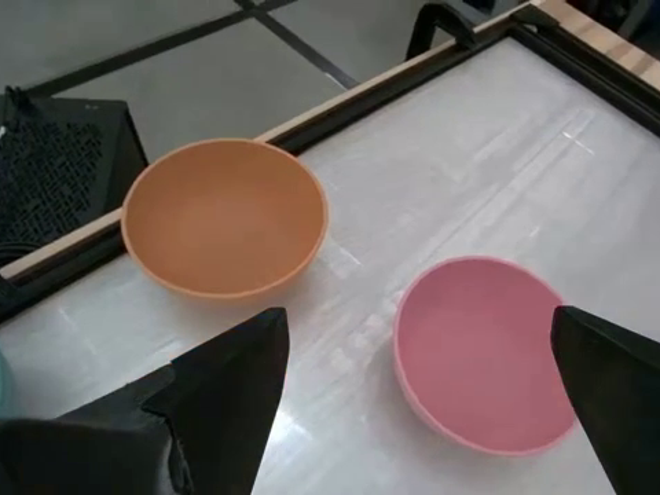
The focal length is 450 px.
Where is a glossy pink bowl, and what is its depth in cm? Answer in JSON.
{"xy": [479, 351], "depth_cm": 37.3}
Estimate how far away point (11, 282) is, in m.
0.329
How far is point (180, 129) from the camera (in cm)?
134.6
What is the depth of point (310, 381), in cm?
35.4
